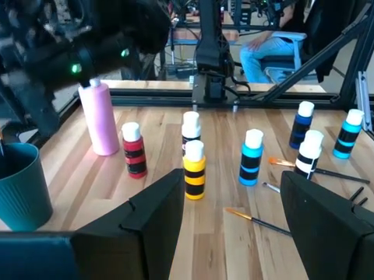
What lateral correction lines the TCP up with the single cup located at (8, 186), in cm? From here, 25.1 centimetres to the left.
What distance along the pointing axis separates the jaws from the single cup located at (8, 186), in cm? Still 16.1 centimetres.
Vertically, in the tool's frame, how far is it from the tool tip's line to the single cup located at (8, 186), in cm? Nudge it 9.5 centimetres down.
